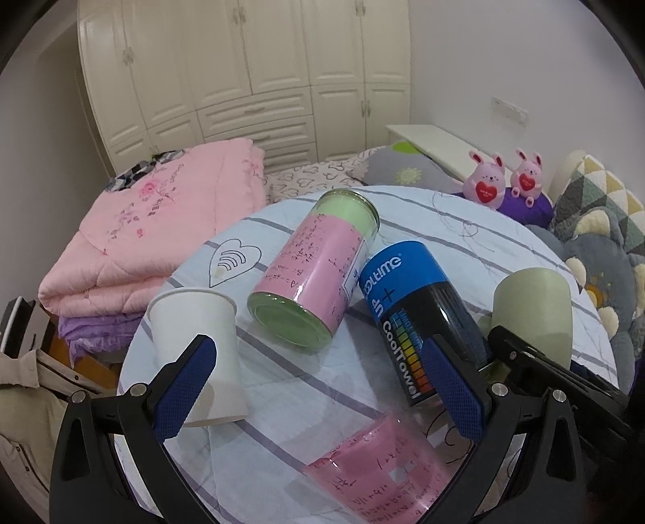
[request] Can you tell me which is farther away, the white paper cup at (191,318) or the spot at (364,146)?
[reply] the spot at (364,146)
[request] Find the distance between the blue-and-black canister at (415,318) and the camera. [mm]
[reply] 140mm
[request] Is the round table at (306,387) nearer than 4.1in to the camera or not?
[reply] no
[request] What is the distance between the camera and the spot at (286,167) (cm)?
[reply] 174.3cm
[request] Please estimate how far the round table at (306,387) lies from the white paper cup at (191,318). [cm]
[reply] 9.5cm
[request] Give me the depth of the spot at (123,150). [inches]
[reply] 49.8in
